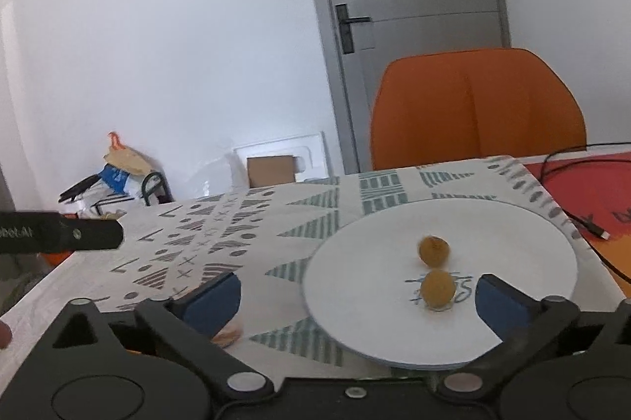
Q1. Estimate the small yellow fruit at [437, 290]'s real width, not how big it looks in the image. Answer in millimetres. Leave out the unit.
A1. 27

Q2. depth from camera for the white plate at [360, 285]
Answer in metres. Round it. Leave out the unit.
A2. 0.29

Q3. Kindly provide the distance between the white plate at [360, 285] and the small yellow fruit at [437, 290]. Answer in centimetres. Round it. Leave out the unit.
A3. 6

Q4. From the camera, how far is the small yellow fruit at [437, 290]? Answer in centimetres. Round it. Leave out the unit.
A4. 26

